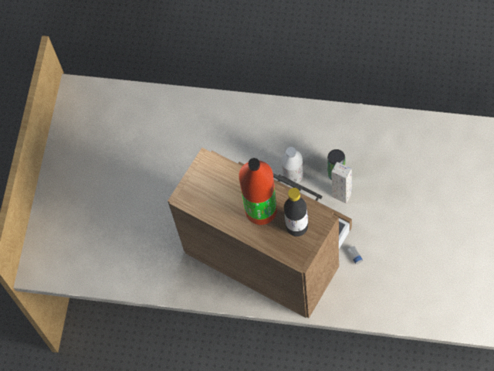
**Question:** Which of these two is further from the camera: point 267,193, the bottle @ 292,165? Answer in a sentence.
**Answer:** The bottle @ 292,165, it's more distant.

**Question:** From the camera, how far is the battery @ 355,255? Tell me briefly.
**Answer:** Estimated at 3.87 metres.

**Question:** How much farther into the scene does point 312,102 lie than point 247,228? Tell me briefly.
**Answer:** 0.58 metres.

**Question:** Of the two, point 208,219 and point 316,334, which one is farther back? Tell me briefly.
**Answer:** Point 316,334, by depth.

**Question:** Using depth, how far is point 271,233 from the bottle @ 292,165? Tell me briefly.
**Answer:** Best guess: 0.42 metres.

